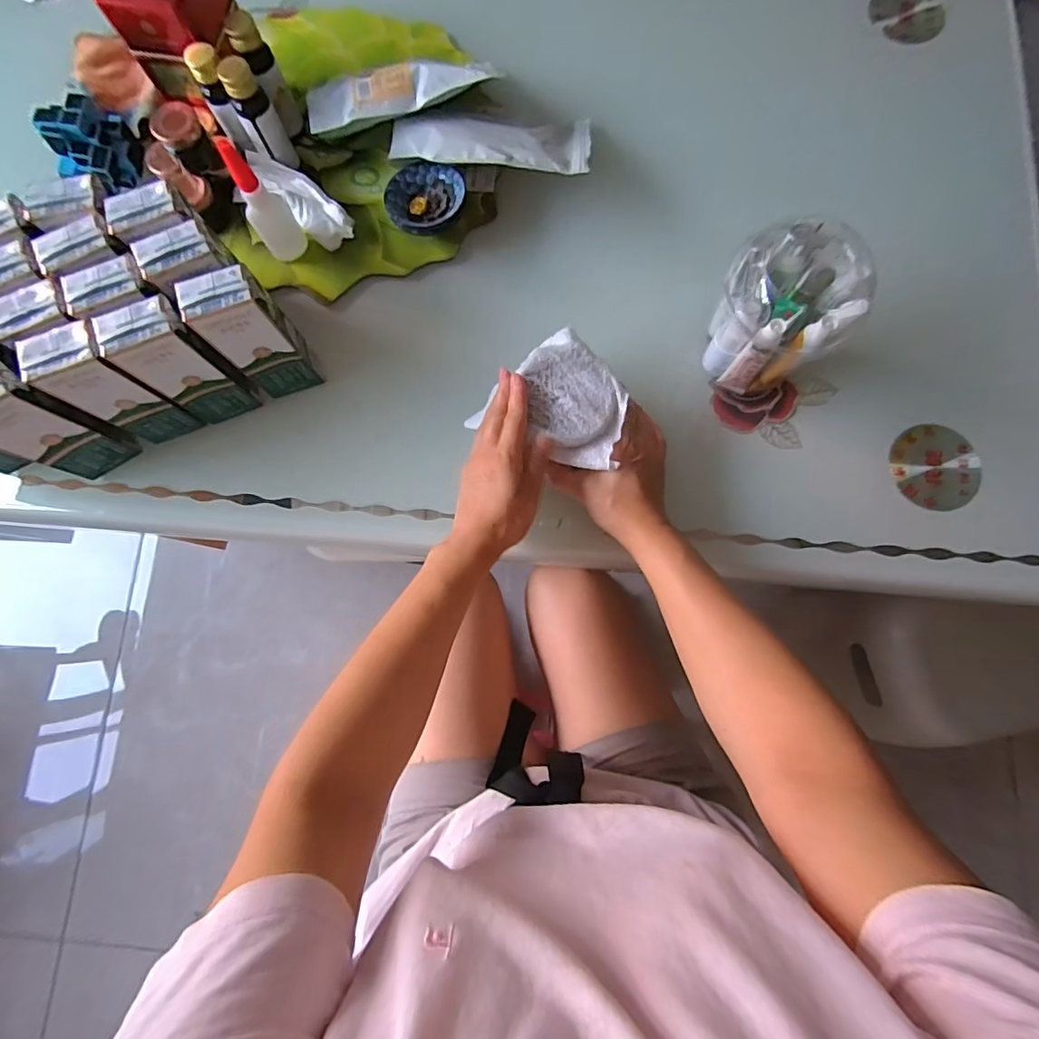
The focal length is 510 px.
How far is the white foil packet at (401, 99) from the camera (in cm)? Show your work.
Endpoints: (308, 125), (489, 66)
Actual span: about 18.7 cm
Span in the image = sqrt((489 - 308)^2 + (125 - 66)^2) = 190 px
Depth = focal length * actual span / span in the image = 510 * 18.7 / 190 = 50.2 cm
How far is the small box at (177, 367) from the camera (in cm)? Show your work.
Endpoints: (116, 309), (227, 420)
Actual span: about 13.8 cm
Span in the image = sqrt((227 - 116)^2 + (420 - 309)^2) = 157 px
Depth = focal length * actual span / span in the image = 510 * 13.8 / 157 = 44.8 cm
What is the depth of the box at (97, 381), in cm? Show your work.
Endpoints: (24, 339), (200, 426)
Actual span: about 17.2 cm
Span in the image = sqrt((200 - 24)^2 + (426 - 339)^2) = 196 px
Depth = focal length * actual span / span in the image = 510 * 17.2 / 196 = 44.8 cm
